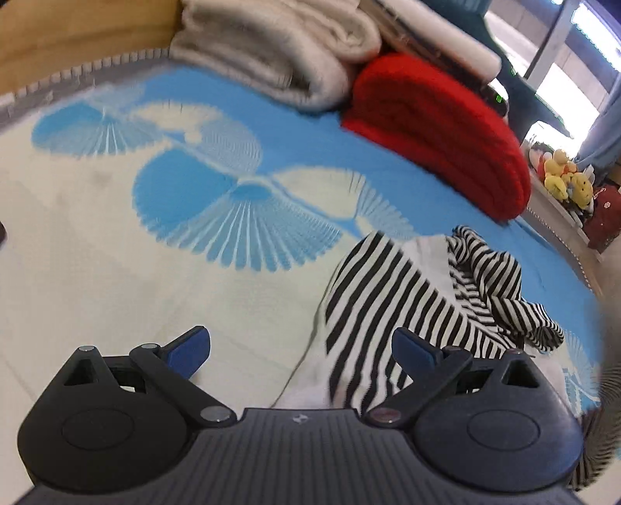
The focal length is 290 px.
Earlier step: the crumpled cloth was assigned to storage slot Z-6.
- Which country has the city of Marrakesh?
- Morocco
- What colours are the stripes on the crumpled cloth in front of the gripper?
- The stripes are black and white.
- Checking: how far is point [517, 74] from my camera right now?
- It's roughly 56.8 cm from the lens.
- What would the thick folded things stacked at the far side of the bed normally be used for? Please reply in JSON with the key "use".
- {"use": "keeping warm in bed"}
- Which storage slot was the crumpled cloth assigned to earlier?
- The crumpled cloth was assigned to storage slot Z-6.
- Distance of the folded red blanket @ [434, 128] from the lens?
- The depth is 59.2 cm.
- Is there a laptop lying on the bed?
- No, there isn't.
